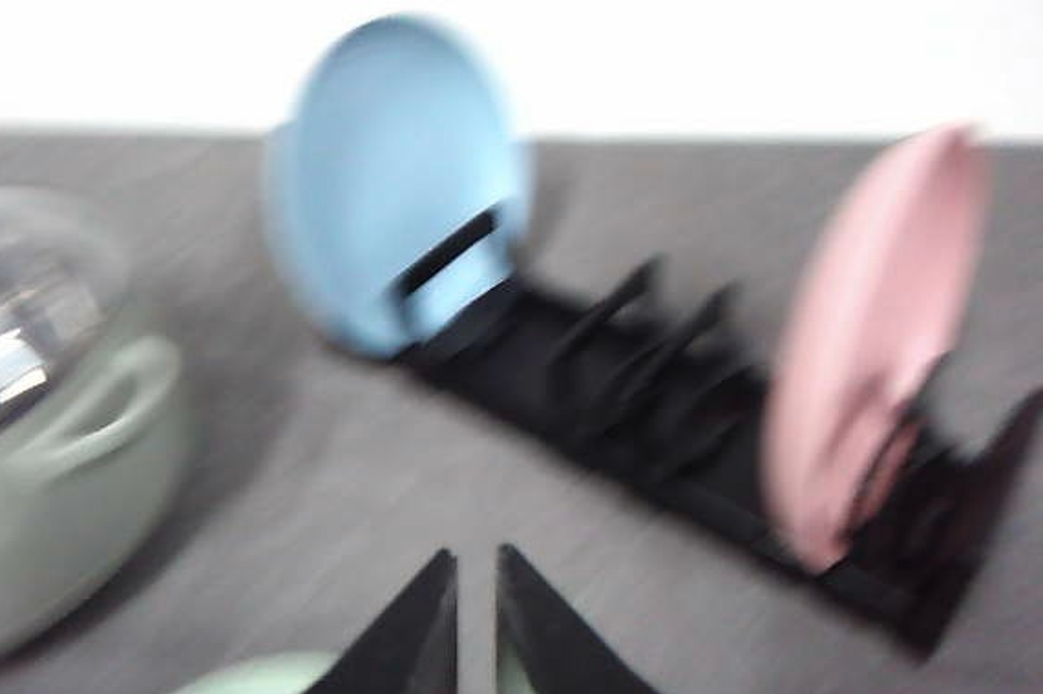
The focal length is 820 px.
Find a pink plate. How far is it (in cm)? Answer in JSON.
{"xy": [879, 342], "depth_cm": 43.7}
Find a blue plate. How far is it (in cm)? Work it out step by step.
Position in the image: (399, 150)
Opposite edges: (309, 84), (479, 294)
Size in pixels = √((479 − 309)² + (294 − 84)²) = 270 px
Real size ≈ 17.5 cm
Distance = focal length × real size ÷ size in pixels = 820 × 17.5 ÷ 270 = 53.1 cm
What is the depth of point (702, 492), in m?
0.448
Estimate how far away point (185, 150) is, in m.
0.806
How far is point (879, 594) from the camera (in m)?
0.380
